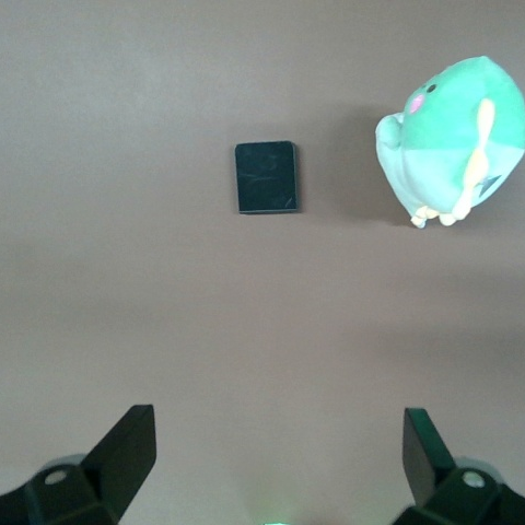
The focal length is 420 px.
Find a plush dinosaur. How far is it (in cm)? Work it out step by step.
Pixel: (447, 152)
Endpoints: (413, 93), (496, 190)
Apparent span = sqrt((496 - 413)^2 + (190 - 93)^2) = 128 px
Real span: about 10.7 cm
Distance = focal length * real span / apparent span = 420 * 10.7 / 128 = 35.1 cm
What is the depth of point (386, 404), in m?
0.580
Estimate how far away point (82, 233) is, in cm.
54.2
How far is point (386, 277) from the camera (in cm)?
54.1
